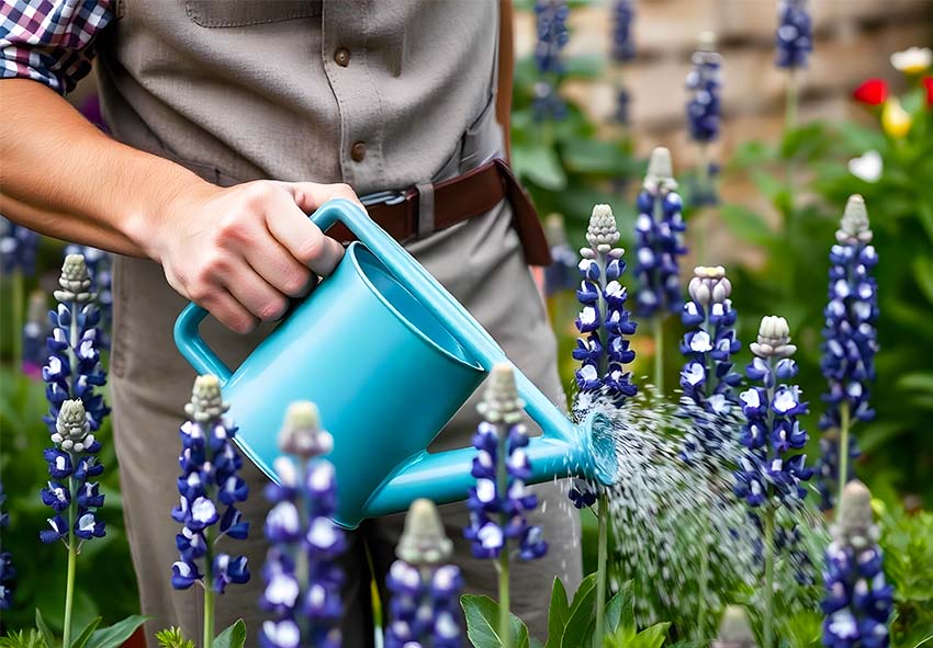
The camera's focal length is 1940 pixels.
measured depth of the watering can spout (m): 1.40
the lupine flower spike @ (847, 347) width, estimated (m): 0.05
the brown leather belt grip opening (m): 0.04
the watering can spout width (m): 0.05
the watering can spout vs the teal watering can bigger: teal watering can
